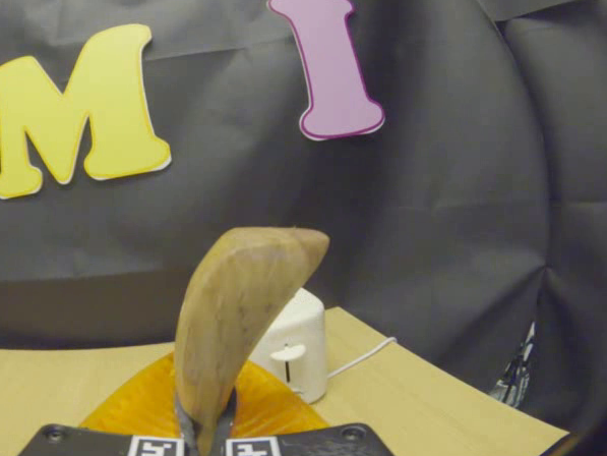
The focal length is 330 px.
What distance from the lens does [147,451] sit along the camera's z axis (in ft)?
0.188

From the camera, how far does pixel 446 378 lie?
39.5cm

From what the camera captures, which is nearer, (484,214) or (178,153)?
(178,153)

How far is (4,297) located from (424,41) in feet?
3.339

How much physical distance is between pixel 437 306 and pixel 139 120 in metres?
0.676

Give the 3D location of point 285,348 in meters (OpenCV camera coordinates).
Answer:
(-0.013, 0.146, 0.342)

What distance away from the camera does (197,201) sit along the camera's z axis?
501 mm

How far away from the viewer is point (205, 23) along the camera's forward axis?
0.473 metres

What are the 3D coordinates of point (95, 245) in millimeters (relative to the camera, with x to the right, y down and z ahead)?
(-337, 34, 470)

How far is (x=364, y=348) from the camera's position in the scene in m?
0.507

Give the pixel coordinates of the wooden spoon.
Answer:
(232,318)

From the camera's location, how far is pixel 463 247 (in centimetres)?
62.2

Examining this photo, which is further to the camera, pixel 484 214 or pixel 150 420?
pixel 484 214

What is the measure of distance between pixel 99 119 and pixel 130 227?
21.5cm

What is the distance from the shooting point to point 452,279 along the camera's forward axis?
2.059ft

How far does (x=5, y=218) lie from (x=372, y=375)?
2.240 feet

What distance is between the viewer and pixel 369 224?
23.77 inches
